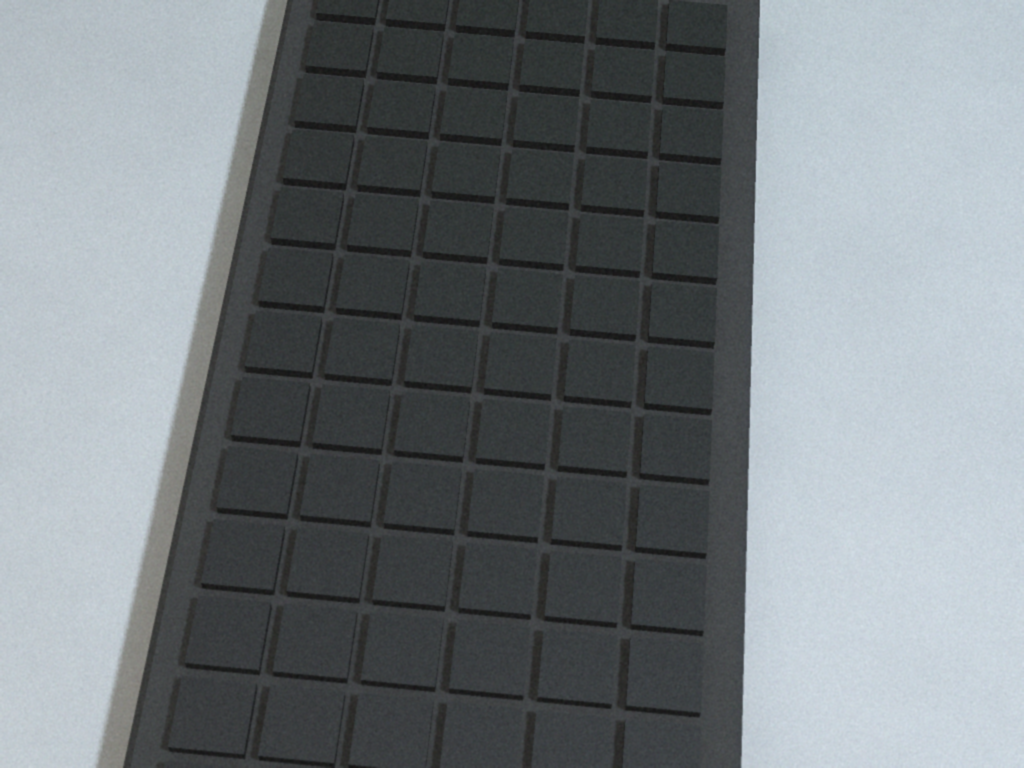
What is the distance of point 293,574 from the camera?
1.310 ft

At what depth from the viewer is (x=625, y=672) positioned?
0.392 meters

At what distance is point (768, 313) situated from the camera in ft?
1.512

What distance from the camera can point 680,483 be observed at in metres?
0.418

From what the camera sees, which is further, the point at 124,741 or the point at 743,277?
the point at 743,277

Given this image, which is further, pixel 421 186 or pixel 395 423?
pixel 421 186

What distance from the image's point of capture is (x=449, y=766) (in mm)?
377

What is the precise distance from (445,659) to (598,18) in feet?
0.624

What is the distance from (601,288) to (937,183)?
0.347 feet

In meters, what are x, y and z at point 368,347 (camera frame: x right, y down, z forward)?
(-0.034, -0.009, 0.432)

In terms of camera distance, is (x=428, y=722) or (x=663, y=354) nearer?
(x=428, y=722)

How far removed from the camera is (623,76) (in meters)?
0.479

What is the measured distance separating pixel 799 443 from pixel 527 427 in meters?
0.069

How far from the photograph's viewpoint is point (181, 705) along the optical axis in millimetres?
382

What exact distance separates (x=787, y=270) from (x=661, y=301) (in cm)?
4.5

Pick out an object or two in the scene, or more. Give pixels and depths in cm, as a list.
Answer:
- keyboard [475, 401]: 42.8 cm

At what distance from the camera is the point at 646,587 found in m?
0.400

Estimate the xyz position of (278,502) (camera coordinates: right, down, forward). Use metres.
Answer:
(-0.053, 0.027, 0.409)
